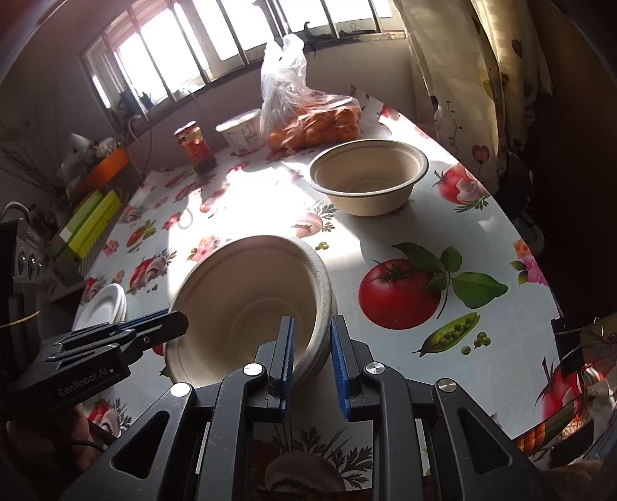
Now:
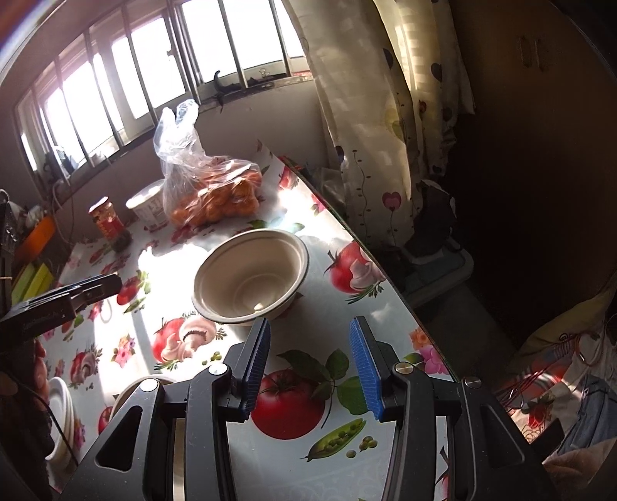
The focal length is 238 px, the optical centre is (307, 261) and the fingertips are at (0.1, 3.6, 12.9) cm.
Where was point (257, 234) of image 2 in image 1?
[370, 142]
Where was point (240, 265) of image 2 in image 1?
[351, 169]
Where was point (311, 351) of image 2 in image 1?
[425, 245]
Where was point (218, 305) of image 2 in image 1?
[334, 188]
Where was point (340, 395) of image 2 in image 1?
[455, 287]
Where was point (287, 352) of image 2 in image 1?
[401, 244]
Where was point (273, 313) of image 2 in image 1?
[390, 202]
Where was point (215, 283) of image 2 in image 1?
[328, 177]
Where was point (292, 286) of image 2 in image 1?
[411, 179]
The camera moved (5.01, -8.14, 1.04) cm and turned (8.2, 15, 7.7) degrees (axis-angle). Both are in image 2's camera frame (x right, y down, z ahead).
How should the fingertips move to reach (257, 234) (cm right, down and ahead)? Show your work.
In image 1: (370, 142)
Lens distortion: too large to triangulate
Depth: about 28.3 cm
Right of the camera: about -6.2 cm
Down from the camera: about -3.4 cm
Offset = (right, down, depth) - fingertips = (-6.2, -3.4, 28.3) - (0.1, 3.6, 12.9) = (-6.3, -7.0, 15.4) cm
Between the fingers? no
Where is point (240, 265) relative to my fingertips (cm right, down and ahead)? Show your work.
In image 1: (351, 169)
Lens distortion: too large to triangulate
Depth: about 28.6 cm
Right of the camera: about -8.4 cm
Down from the camera: about 0.5 cm
Offset = (right, down, depth) - fingertips = (-8.4, 0.5, 28.6) - (0.1, 3.6, 12.9) = (-8.5, -3.1, 15.7) cm
Between the fingers? no
